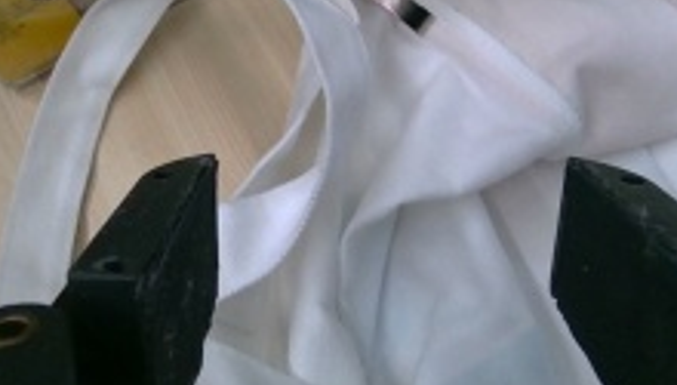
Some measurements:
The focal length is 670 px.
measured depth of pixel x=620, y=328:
8.5 cm
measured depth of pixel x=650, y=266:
7.8 cm
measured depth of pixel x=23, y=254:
22.5 cm
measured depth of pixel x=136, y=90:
25.6 cm
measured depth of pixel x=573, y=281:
9.7 cm
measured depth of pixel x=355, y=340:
20.0 cm
